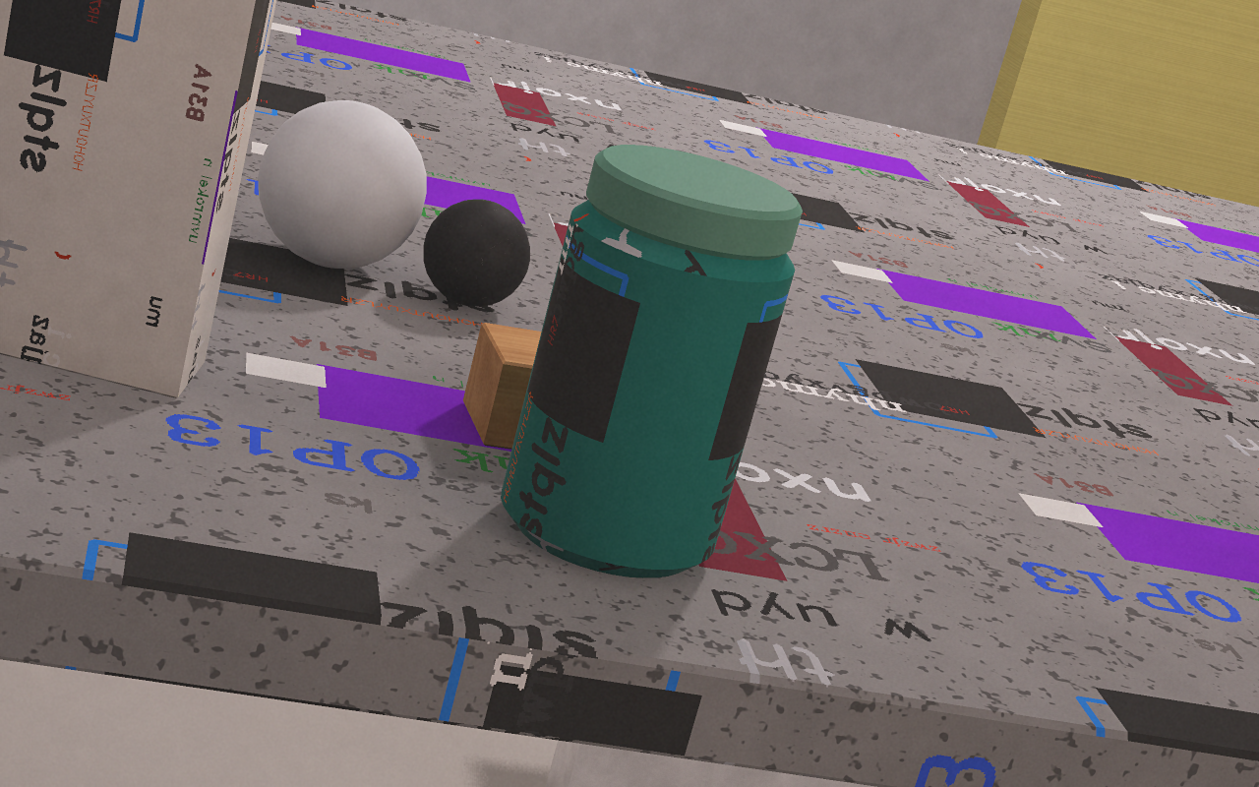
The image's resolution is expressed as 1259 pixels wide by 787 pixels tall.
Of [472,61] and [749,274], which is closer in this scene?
[749,274]

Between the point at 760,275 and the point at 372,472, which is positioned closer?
the point at 760,275

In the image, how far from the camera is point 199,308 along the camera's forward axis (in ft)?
2.265

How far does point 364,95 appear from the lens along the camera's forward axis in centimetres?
117.0

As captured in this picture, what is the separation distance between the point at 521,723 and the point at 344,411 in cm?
16.1

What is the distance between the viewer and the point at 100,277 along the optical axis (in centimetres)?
68.1

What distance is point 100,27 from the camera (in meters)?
0.656

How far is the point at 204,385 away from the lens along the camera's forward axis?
711mm

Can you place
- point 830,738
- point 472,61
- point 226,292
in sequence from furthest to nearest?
point 472,61, point 226,292, point 830,738

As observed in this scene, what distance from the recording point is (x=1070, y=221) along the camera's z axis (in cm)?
133.4

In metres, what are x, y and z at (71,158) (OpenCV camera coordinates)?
(-0.174, -0.073, 0.669)

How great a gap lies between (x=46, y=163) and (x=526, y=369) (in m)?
0.167

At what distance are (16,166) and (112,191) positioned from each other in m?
0.031

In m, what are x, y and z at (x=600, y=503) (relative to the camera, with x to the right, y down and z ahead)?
(-0.009, 0.032, 0.636)

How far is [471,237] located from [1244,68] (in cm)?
186.8

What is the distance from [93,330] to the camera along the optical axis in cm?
68.7

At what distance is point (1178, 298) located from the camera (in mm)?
1207
